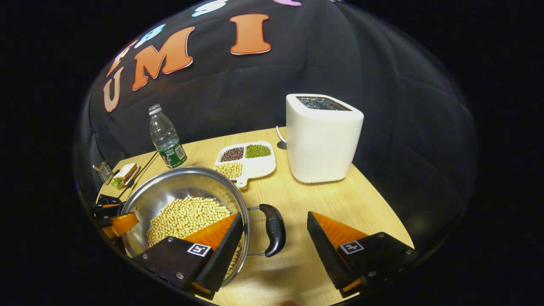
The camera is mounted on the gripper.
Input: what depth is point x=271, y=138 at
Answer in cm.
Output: about 42.7 centimeters
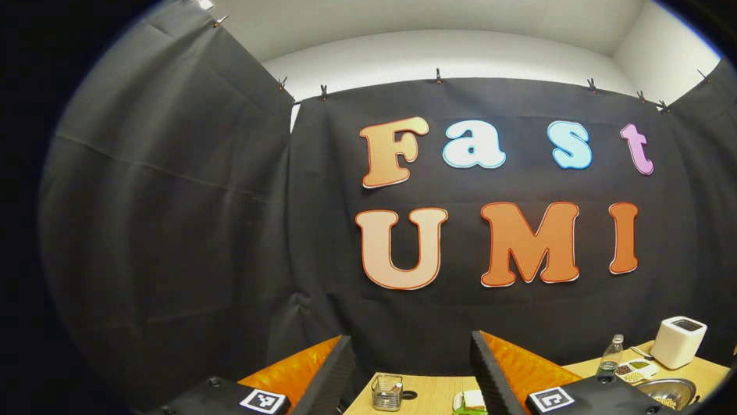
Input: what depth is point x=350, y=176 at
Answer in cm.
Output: about 89.7 centimeters
